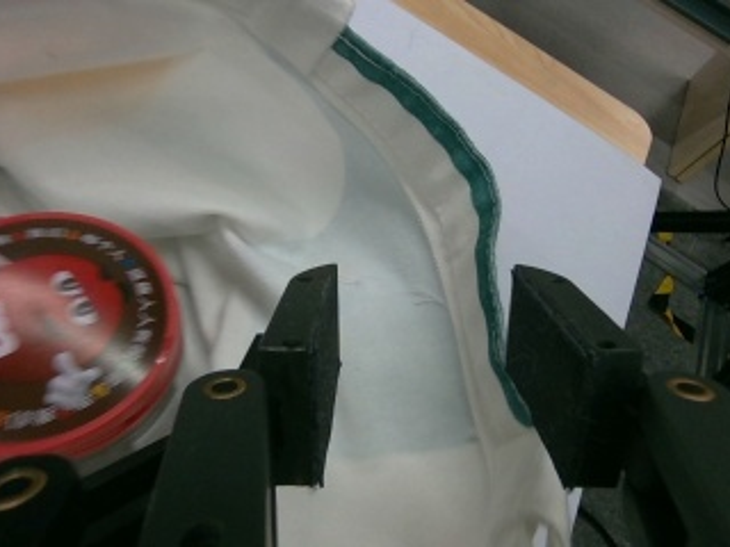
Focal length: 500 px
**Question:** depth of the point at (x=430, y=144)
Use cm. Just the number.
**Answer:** 16.0

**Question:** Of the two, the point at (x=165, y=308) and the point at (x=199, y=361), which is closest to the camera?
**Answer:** point at (x=165, y=308)

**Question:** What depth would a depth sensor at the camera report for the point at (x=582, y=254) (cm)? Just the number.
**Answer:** 28.6

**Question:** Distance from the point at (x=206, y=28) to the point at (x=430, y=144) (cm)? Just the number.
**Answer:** 9.4

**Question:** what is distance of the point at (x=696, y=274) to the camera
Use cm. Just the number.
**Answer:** 115.9

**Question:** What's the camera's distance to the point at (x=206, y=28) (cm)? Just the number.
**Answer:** 18.1

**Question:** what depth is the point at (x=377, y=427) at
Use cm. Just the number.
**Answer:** 16.0

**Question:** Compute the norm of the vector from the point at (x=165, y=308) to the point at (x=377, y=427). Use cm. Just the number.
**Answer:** 7.5

